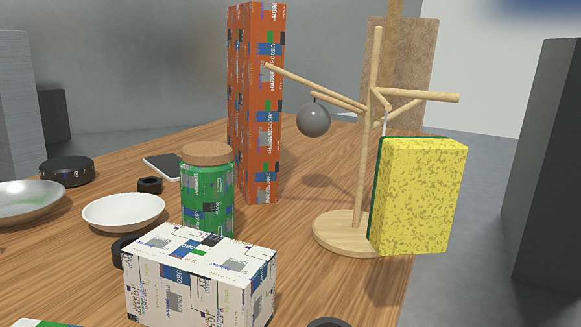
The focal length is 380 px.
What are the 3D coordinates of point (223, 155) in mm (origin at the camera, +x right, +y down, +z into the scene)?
(-79, -9, 450)

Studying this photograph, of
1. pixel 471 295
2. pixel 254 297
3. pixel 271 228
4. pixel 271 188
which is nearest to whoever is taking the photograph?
pixel 254 297

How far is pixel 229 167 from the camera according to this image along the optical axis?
0.461 m

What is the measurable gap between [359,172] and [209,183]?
0.652 ft

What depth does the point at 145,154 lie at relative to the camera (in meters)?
0.845

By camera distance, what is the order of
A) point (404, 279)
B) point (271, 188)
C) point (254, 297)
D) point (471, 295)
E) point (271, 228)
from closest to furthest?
point (254, 297)
point (404, 279)
point (271, 228)
point (271, 188)
point (471, 295)

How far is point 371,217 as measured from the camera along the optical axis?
0.353 m

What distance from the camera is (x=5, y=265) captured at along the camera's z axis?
1.449 ft

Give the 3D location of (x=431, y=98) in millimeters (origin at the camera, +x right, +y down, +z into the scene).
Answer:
(166, -77, 451)

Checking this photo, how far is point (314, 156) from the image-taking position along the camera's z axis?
2.952ft

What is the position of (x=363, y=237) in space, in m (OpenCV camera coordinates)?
(0.098, 0.100, 0.518)

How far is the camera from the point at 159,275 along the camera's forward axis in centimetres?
33.7

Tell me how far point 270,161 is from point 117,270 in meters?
0.272

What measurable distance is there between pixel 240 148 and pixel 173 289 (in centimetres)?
34.4

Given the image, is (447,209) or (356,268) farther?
(356,268)

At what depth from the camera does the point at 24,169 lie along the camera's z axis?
92.33 inches

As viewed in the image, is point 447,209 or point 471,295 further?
point 471,295

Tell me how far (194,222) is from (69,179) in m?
0.316

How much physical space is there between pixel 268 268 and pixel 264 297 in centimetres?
2.7

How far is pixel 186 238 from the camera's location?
0.370m

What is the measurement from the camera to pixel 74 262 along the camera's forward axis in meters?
0.455

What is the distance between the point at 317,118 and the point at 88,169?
40.9 cm

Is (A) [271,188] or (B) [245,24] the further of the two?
(A) [271,188]
